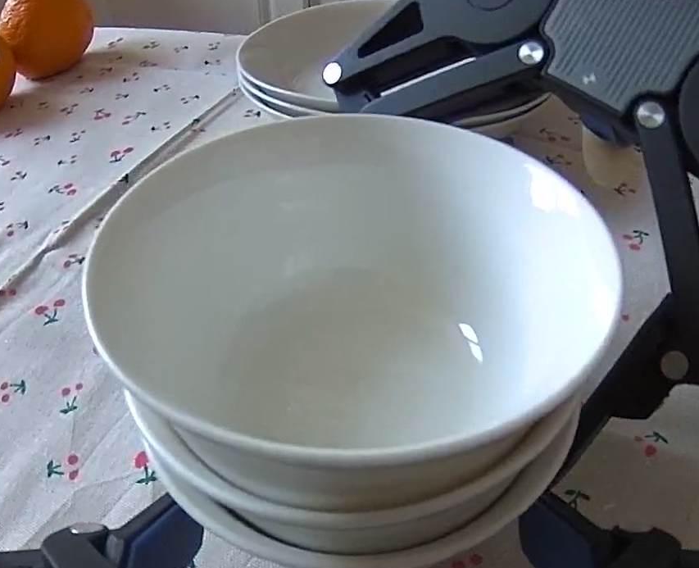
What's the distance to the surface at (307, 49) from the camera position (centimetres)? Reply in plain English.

Seen from the camera, the surface at (307, 49) lies at a depth of 37.2 cm.

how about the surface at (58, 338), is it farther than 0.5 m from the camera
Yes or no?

No.

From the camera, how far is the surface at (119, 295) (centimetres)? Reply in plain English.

The depth of the surface at (119, 295) is 11.9 cm.

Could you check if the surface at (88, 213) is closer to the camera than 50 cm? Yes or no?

Yes.

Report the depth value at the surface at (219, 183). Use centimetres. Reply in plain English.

Measured from the camera, the surface at (219, 183) is 15.3 cm away.

